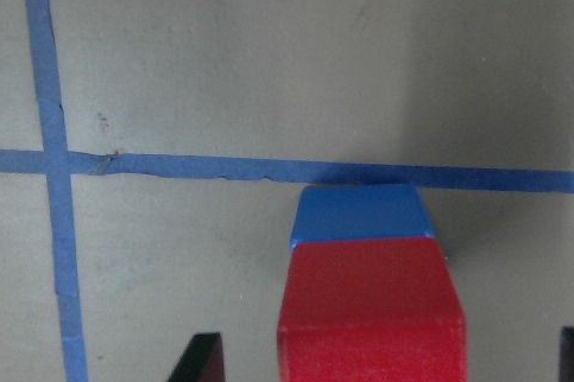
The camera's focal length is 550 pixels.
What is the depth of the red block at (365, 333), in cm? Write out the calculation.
Real size ≈ 4.8 cm
Opposite edges: (277, 333), (464, 333)
Size in pixels = 464 − 277 = 187 px
Depth = focal length × real size / size in pixels = 550 × 4.8 / 187 = 14.1 cm
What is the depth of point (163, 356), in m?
0.256
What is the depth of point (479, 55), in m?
0.219
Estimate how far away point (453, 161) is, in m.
0.231
